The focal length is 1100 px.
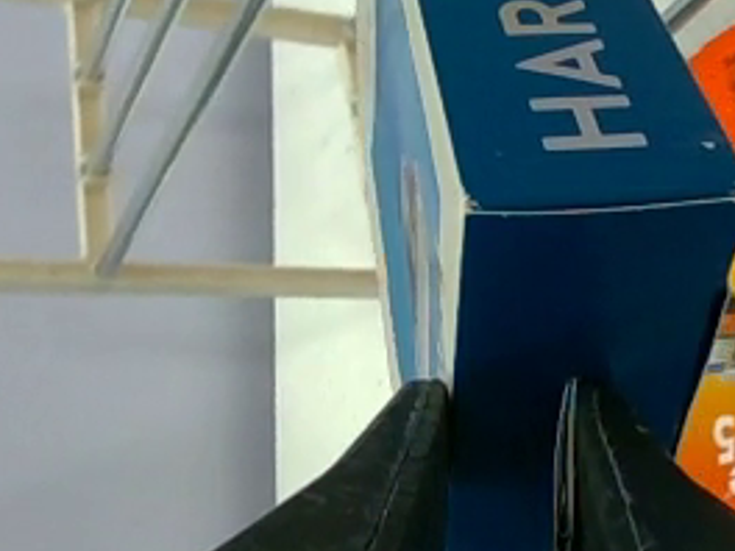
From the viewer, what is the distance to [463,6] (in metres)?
0.143

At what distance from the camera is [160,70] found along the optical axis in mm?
891

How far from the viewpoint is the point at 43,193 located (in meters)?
0.845

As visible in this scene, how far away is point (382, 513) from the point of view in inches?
3.76

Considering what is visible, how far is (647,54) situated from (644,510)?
64mm

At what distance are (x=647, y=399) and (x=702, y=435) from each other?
28.5 centimetres

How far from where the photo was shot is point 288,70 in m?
0.866

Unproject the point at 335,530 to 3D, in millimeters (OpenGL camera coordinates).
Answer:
(-2, -21, -92)

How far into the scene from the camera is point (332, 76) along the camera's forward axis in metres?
0.785

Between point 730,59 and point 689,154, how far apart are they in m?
0.299

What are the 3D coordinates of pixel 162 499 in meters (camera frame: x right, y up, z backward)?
(-0.151, -0.168, -0.858)

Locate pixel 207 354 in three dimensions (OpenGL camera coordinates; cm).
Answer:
(-12.2, -6.1, -88.5)

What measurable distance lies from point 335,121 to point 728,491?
459mm

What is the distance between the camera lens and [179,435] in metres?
0.870

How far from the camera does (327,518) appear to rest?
3.73 inches

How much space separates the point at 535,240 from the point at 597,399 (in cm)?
2.3

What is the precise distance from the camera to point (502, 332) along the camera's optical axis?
12.5 centimetres

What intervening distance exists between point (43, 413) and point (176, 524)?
0.427 ft
